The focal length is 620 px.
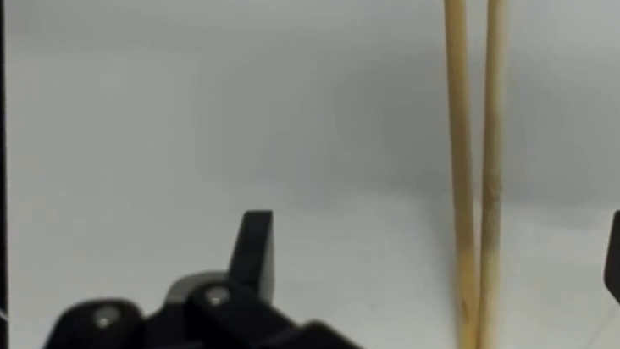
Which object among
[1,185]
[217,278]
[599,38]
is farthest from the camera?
[1,185]

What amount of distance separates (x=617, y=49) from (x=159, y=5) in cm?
13.6

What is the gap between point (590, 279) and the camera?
0.180 metres

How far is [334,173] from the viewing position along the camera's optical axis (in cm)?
18.8

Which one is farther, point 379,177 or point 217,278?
point 379,177

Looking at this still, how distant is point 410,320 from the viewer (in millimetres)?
187

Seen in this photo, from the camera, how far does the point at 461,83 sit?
0.598 ft

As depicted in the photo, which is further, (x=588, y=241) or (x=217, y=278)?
(x=588, y=241)

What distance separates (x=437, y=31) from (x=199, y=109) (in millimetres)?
76

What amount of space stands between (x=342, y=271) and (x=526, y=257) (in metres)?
0.054

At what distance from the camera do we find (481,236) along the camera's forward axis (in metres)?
0.183

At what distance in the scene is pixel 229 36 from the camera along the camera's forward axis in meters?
0.190

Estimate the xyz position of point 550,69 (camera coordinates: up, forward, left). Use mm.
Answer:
(30, 179, -70)

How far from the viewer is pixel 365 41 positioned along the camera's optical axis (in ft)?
0.608

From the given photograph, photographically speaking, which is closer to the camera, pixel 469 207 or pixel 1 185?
pixel 469 207

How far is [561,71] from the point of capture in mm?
179

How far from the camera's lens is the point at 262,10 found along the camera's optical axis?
18.8 centimetres

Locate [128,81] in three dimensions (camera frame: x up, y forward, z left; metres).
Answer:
(0.029, 0.194, 0.056)

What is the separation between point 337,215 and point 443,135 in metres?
0.040

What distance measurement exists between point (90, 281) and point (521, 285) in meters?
0.132

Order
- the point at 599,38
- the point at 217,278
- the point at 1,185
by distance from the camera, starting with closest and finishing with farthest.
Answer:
the point at 217,278
the point at 599,38
the point at 1,185

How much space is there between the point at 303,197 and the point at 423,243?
0.038 metres

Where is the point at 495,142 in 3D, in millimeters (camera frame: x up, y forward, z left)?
(9, 182, -55)
